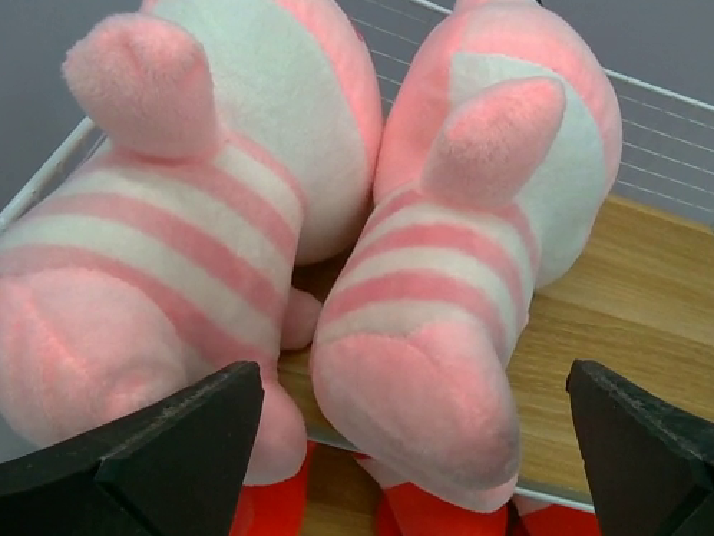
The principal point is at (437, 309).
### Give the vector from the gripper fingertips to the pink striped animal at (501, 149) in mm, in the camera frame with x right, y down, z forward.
(23, -59, 3)

